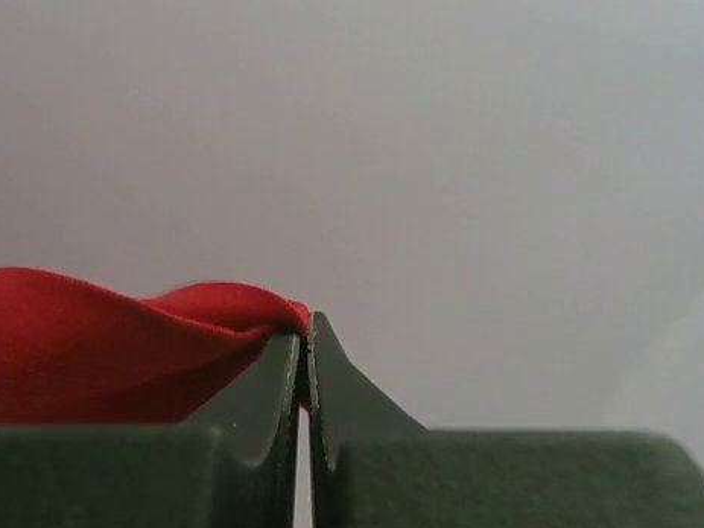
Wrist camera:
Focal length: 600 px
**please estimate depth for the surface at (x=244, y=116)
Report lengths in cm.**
around 42.7 cm

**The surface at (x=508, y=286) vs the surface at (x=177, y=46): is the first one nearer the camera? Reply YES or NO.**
NO

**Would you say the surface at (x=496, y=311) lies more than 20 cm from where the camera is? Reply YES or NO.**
YES

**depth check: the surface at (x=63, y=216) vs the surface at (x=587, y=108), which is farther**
the surface at (x=587, y=108)

